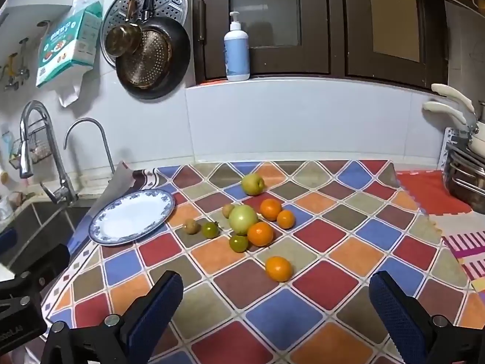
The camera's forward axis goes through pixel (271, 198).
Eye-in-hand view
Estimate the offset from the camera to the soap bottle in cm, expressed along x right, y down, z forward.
(-9.2, -34.0, 45.0)
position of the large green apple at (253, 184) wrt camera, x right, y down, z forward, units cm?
(-4.7, -4.2, 47.4)
